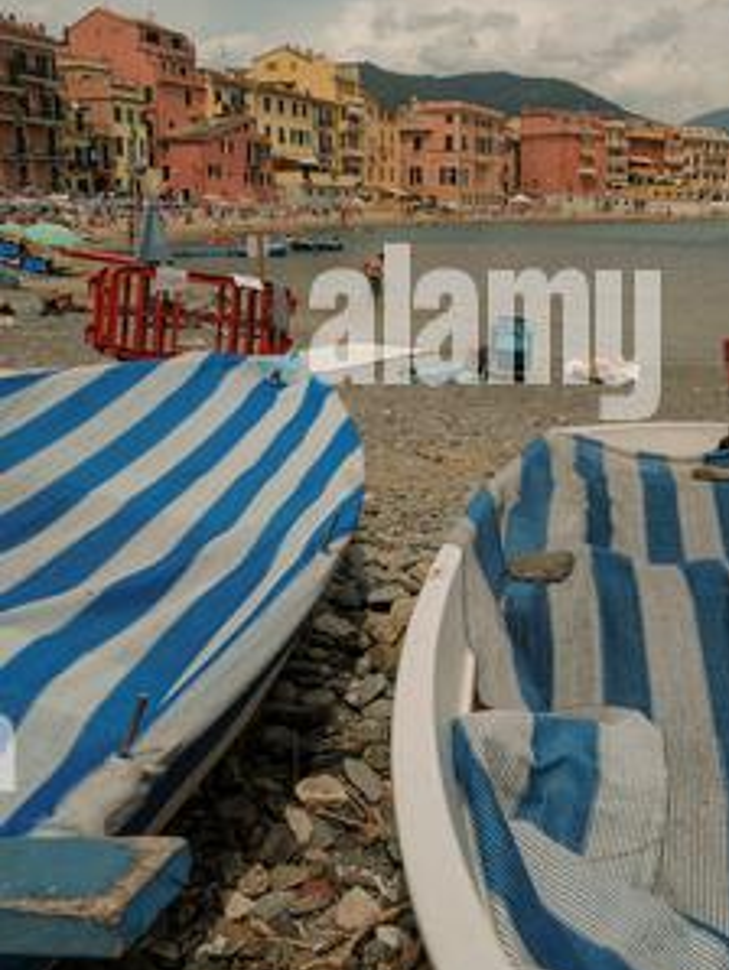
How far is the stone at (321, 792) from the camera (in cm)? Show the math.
Edge pixels: (294, 792), (347, 789)
Physical span: about 20.3 cm
Span in pixels = sqrt((347 - 294)^2 + (792 - 789)^2) = 53 px
Focal length: about 910 px
Distance from the camera = focal length * physical span / span in pixels = 910 * 20.3 / 53 = 348.5 cm
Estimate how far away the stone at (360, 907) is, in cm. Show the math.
Edge pixels: (357, 886), (357, 933)
Physical span: about 15.3 cm
Span in pixels = 933 - 886 = 47 px
Distance from the camera = focal length * physical span / span in pixels = 910 * 15.3 / 47 = 296.2 cm
